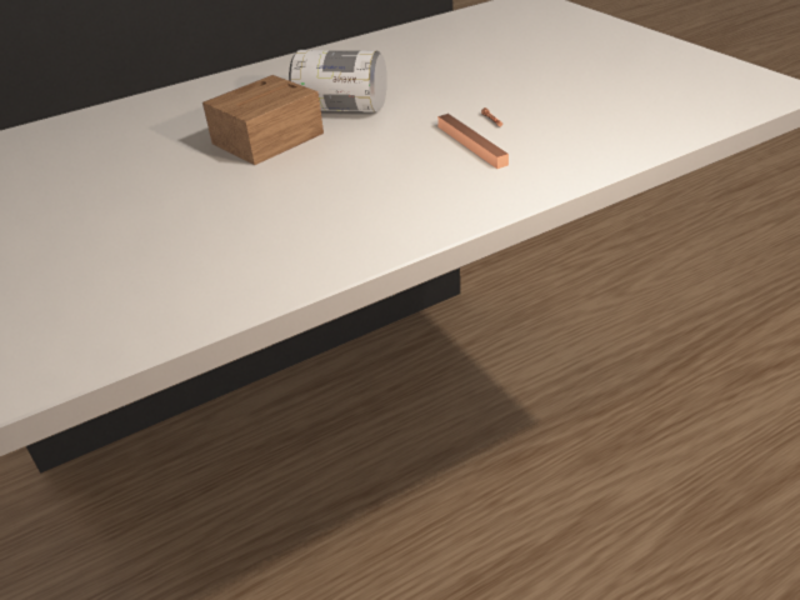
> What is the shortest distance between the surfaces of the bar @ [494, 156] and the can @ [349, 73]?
3.2 in
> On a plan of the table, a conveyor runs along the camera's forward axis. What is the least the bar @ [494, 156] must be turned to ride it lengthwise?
25°
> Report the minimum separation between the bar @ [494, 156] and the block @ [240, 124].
5.5 in
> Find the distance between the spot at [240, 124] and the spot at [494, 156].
11.3 in
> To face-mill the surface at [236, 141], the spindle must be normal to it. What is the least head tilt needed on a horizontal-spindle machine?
0°
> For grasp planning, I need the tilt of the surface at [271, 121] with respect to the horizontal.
90°
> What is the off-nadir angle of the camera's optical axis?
53°
